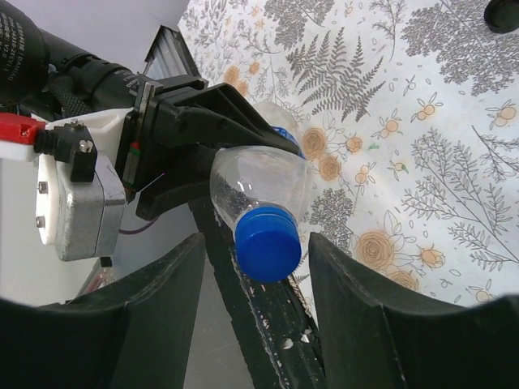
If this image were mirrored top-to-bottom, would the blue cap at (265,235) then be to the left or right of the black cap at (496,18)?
left
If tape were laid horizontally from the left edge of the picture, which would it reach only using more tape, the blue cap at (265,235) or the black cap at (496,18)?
the black cap
